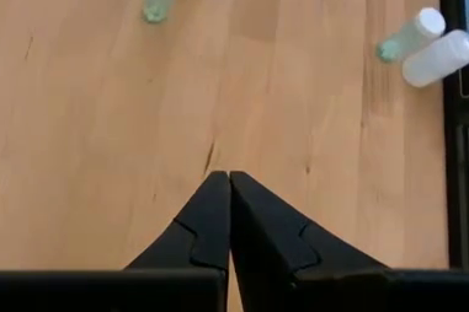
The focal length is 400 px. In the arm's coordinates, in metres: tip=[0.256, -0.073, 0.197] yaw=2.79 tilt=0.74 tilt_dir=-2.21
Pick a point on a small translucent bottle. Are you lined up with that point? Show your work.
Small translucent bottle: pixel (422, 30)
Going straight down, the gripper lands at: (133, 244)
Offset right in the picture ≈ 0.236 m
Offset up in the picture ≈ 0.181 m
Picture right, in the arm's axes = (cos(yaw), sin(yaw)) = (cos(2.79), sin(2.79)) = (-0.939, 0.344)
Picture up, in the arm's axes = (-sin(yaw), cos(yaw)) = (-0.344, -0.939)
Move = offset right × picture right + offset up × picture up = 0.236 × (-0.939, 0.344) + 0.181 × (-0.344, -0.939) = (-0.284, -0.089) m
Target = tip + move = (0.256, -0.073) + (-0.284, -0.089) = (-0.028, -0.162) m
Distance to move = √((-0.284)² + (-0.089)²) = 0.298 m
Lined up (within 0.02 m)? 0.298 ≥ 0.02, so no
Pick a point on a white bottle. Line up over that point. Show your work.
White bottle: pixel (449, 53)
Going straight down, the gripper lands at: (133, 244)
Offset right in the picture ≈ 0.261 m
Offset up in the picture ≈ 0.162 m
Picture right, in the arm's axes = (cos(yaw), sin(yaw)) = (cos(2.79), sin(2.79)) = (-0.939, 0.344)
Picture up, in the arm's axes = (-sin(yaw), cos(yaw)) = (-0.344, -0.939)
Move = offset right × picture right + offset up × picture up = 0.261 × (-0.939, 0.344) + 0.162 × (-0.344, -0.939) = (-0.301, -0.062) m
Target = tip + move = (0.256, -0.073) + (-0.301, -0.062) = (-0.045, -0.135) m
Distance to move = √((-0.301)² + (-0.062)²) = 0.307 m
Lined up already (within 0.02 m)? 0.307 ≥ 0.02, so no
